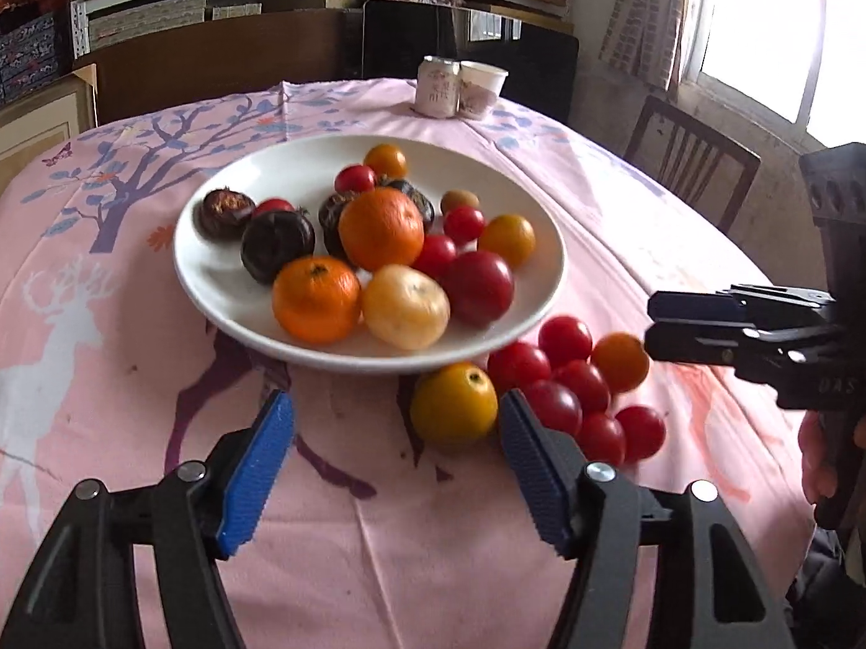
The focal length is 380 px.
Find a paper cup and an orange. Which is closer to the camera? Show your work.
Paper cup: at (481, 82), depth ≈ 48.9 cm
Orange: at (316, 292), depth ≈ 16.9 cm
Depths: 16.9 < 48.9
Answer: orange
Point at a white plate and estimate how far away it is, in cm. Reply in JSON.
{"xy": [299, 172], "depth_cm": 30.5}
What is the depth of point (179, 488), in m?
0.066
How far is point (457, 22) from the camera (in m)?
1.045
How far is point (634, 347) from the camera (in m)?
0.175
